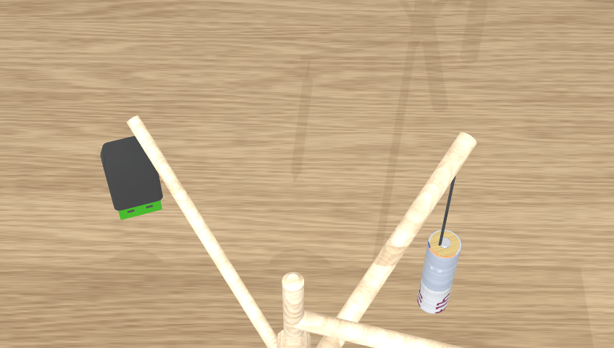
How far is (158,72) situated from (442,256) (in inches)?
54.33

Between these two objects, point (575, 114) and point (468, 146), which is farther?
point (575, 114)

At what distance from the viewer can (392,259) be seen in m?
0.475

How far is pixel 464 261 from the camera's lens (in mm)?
1651

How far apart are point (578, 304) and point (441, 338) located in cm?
22.5

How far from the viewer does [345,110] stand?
5.999ft

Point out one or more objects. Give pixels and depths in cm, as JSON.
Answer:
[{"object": "plug", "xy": [131, 178], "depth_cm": 46.7}]

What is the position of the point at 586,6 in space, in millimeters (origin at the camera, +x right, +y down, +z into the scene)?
(536, -319, 1978)

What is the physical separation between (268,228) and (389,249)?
121.5 centimetres

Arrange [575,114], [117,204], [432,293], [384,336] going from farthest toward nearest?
1. [575,114]
2. [432,293]
3. [117,204]
4. [384,336]

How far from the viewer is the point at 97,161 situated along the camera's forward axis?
176.2 centimetres

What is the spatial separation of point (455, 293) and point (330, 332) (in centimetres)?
125.4

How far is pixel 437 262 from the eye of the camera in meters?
0.567

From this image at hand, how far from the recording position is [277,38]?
1.928 m

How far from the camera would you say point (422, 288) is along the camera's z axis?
1.968ft

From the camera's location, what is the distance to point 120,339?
156.9 centimetres

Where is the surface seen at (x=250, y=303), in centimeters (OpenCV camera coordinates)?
(-2.4, 5.5, 44.0)

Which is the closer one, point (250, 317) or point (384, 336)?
point (384, 336)
